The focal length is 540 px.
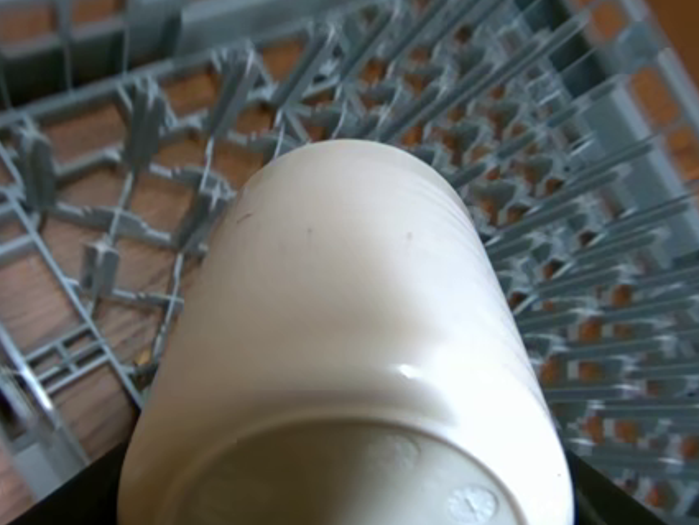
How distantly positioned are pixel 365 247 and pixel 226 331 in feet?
0.076

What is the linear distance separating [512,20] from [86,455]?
441mm

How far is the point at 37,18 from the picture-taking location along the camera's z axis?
9.52 inches

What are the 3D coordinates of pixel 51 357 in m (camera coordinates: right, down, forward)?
(-0.148, 0.047, 0.262)

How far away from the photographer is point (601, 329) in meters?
0.428

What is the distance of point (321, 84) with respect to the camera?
0.369 m

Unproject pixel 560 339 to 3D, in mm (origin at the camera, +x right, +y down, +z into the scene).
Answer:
(155, 57, 395)

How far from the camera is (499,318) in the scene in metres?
0.080

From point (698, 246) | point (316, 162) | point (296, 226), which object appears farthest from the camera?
point (698, 246)

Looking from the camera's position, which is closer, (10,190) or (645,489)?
(10,190)

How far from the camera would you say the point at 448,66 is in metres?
0.413

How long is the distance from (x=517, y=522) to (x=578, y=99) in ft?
1.449

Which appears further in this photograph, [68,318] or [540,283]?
[540,283]

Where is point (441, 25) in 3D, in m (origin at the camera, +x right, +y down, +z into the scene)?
(0.071, -0.182, 0.412)

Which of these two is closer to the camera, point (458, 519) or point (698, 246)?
point (458, 519)

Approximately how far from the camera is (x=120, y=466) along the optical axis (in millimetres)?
75

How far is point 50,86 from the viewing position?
0.919 ft

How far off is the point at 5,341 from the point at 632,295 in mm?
446

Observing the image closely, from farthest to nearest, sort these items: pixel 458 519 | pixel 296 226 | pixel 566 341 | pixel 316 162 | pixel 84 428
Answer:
pixel 566 341, pixel 84 428, pixel 316 162, pixel 296 226, pixel 458 519

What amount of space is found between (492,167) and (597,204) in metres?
0.112

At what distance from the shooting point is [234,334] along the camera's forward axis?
0.216ft

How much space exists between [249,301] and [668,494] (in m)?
0.465

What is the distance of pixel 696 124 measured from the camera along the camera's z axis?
0.408 metres
